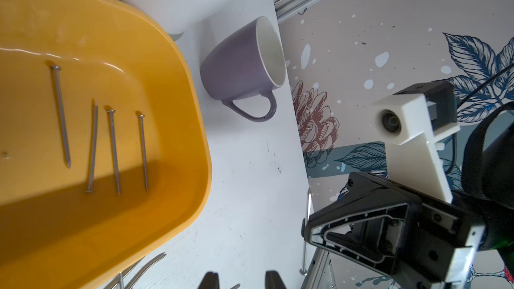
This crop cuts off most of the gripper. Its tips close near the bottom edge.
How should I move, left or right, to get my gripper in line with the shallow yellow plastic storage box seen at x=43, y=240? left
alignment move for the purple mug, in metres? Roughly is fine. left: 0.00; up: 0.07
what's the forward distance to the shallow yellow plastic storage box from the fingertips along the approach axis
(in metres) Roughly is fine. 0.04
how far till the fingertips are even with the purple mug
(in metres) Roughly is fine. 0.21
